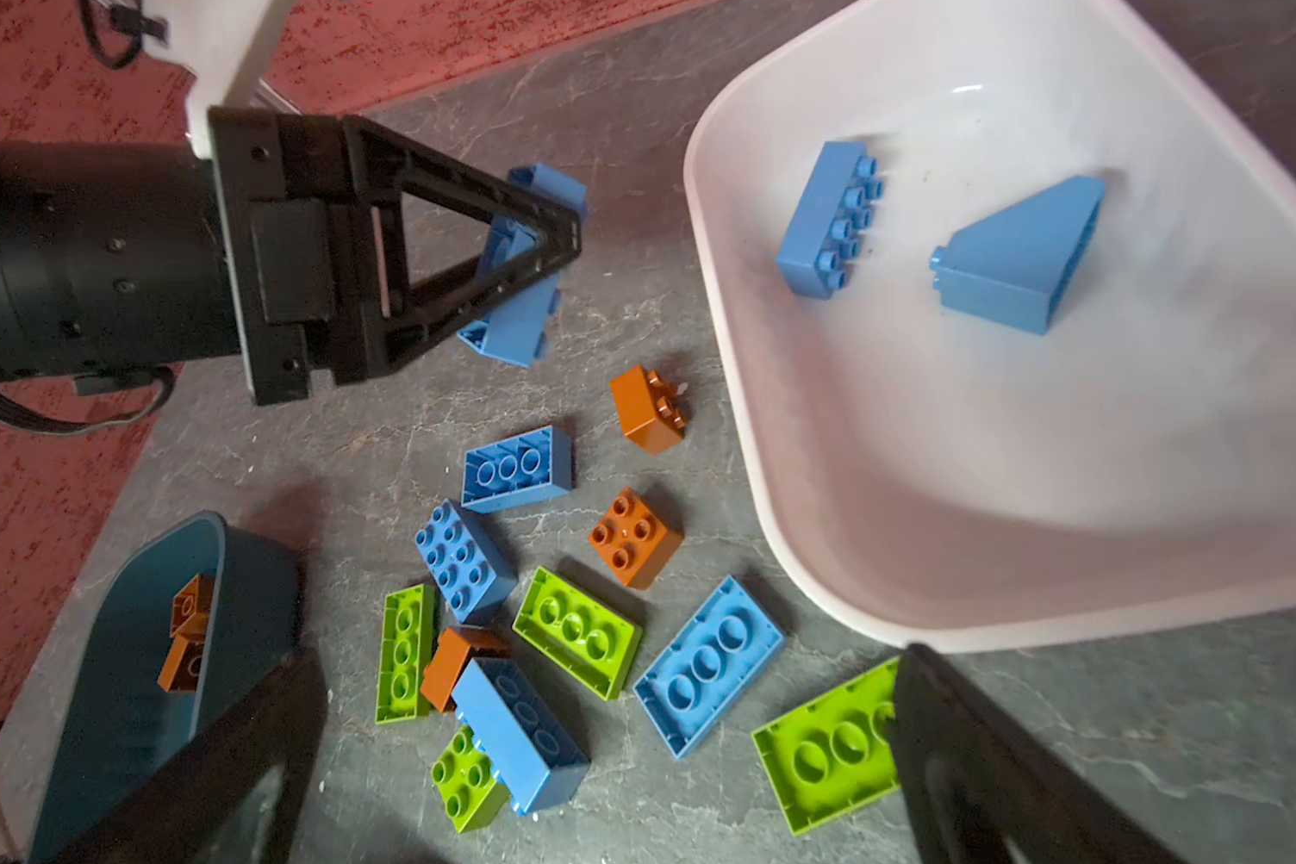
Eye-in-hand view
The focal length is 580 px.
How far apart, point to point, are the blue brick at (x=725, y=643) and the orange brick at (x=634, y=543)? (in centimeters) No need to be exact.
6 cm
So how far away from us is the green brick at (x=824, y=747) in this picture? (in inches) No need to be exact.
8 in
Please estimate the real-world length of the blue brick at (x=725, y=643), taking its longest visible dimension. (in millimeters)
65 mm
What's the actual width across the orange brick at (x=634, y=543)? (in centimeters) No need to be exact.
4 cm
